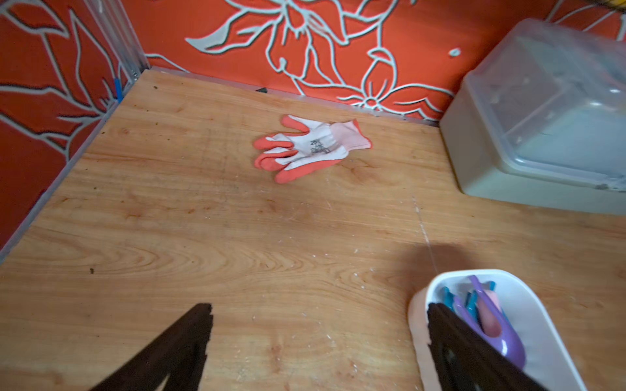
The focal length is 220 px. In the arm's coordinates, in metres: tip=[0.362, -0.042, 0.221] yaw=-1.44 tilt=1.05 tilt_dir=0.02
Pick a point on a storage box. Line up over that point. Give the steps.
Storage box: at (533, 123)
Going straight down, the gripper lands at: (285, 330)
Gap right in the picture ~ 0.318 m
Gap up in the picture ~ 0.226 m
Picture right, in the arm's axes = (cos(yaw), sin(yaw)) = (cos(-1.44), sin(-1.44)) = (0.130, -0.991)
Picture up, in the arm's axes = (-sin(yaw), cos(yaw)) = (0.991, 0.130)
Move = gap right * picture right + gap up * picture up = 0.318 * (0.130, -0.991) + 0.226 * (0.991, 0.130) = (0.265, -0.286) m
Goal = tip + move = (0.362, -0.042) + (0.265, -0.286) = (0.627, -0.328) m
Length of the move = sqrt(0.265**2 + (-0.286)**2) = 0.390 m
Lined up before moving (within 0.02 m)? 0.390 >= 0.02, so no
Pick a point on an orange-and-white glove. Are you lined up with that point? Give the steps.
Orange-and-white glove: at (303, 152)
Going straight down, the gripper lands at: (285, 330)
Gap right in the picture ~ 0.013 m
Gap up in the picture ~ 0.252 m
Picture right, in the arm's axes = (cos(yaw), sin(yaw)) = (cos(-1.44), sin(-1.44)) = (0.130, -0.991)
Picture up, in the arm's axes = (-sin(yaw), cos(yaw)) = (0.991, 0.130)
Move = gap right * picture right + gap up * picture up = 0.013 * (0.130, -0.991) + 0.252 * (0.991, 0.130) = (0.251, 0.020) m
Goal = tip + move = (0.362, -0.042) + (0.251, 0.020) = (0.613, -0.022) m
Length of the move = sqrt(0.251**2 + 0.020**2) = 0.252 m
Lined up (within 0.02 m)? 0.252 >= 0.02, so no
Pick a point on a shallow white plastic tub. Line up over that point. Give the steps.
Shallow white plastic tub: at (551, 368)
Going straight down, the gripper lands at: (285, 330)
Gap right in the picture ~ 0.311 m
Gap up in the picture ~ -0.039 m
Picture right, in the arm's axes = (cos(yaw), sin(yaw)) = (cos(-1.44), sin(-1.44)) = (0.130, -0.991)
Picture up, in the arm's axes = (-sin(yaw), cos(yaw)) = (0.991, 0.130)
Move = gap right * picture right + gap up * picture up = 0.311 * (0.130, -0.991) + (-0.039) * (0.991, 0.130) = (0.002, -0.313) m
Goal = tip + move = (0.362, -0.042) + (0.002, -0.313) = (0.364, -0.355) m
Length of the move = sqrt(0.002**2 + (-0.313)**2) = 0.313 m
Lined up before moving (within 0.02 m)? 0.313 >= 0.02, so no
